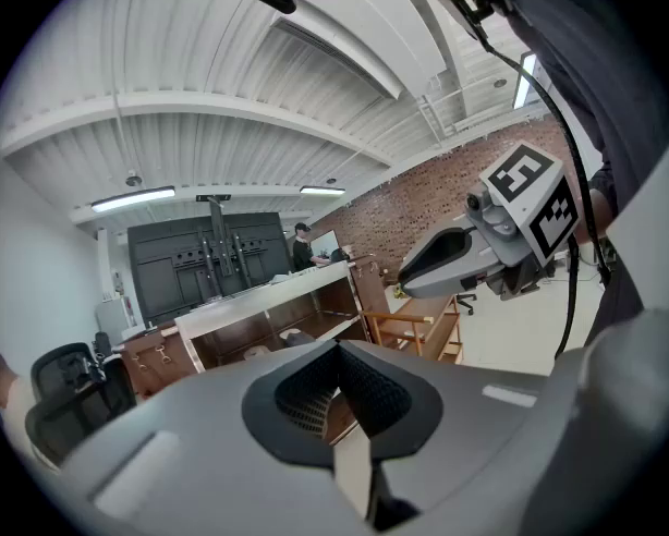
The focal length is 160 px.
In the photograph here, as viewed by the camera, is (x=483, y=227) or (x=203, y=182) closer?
(x=483, y=227)

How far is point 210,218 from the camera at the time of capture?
101.2 cm

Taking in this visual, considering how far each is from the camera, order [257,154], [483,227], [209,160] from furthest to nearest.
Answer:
[257,154] → [209,160] → [483,227]

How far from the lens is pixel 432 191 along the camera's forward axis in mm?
2811

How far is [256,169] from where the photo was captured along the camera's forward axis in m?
2.423

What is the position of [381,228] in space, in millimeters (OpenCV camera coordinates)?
(1156, -971, 3848)

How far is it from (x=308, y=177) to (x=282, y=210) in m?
1.910

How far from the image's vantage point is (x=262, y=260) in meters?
1.264

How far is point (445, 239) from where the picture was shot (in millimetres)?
172

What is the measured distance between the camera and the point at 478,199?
129mm

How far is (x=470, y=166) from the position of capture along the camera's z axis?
216.8 centimetres

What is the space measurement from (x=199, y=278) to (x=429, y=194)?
3.757 metres

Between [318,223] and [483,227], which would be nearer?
[483,227]

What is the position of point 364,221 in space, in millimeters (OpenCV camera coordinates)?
(783, -1214, 4157)

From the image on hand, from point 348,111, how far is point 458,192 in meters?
2.399

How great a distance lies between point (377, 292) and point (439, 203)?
2906mm

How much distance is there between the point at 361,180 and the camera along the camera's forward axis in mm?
3853

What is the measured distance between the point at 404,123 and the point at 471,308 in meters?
2.972

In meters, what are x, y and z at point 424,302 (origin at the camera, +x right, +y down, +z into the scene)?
(0.606, 0.237, 1.020)

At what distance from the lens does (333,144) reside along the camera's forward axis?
234.8cm

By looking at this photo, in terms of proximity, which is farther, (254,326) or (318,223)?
(318,223)

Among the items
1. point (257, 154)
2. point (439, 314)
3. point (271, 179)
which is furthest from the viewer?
point (271, 179)

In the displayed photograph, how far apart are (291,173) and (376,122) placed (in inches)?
71.36
